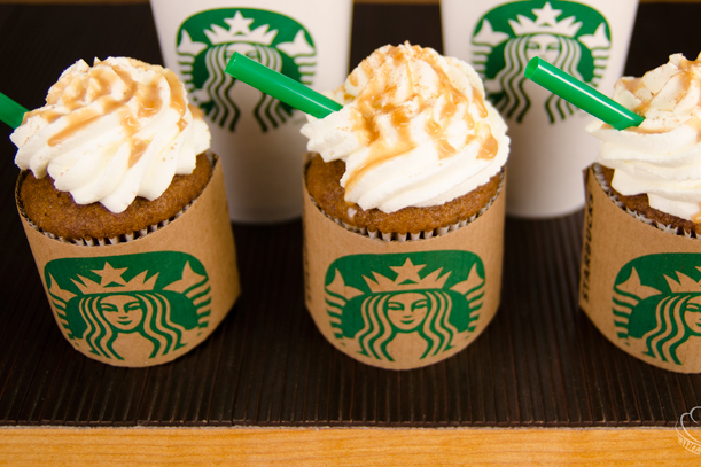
**Next: overall length of the starbucks cup sleeve at (142, 282).**
6.6 cm

**What would you say the width of the cupcake at (405, 210) is?**
6.8 cm

**What's the real length of the cupcake at (405, 210), longest dimension?**
11.0 cm

**Does the swirled frosting at (410, 130) have a width larger than 10 cm?**
Nope

**Edge to edge, how wide is the green straw at (581, 94)?**
0.8 cm

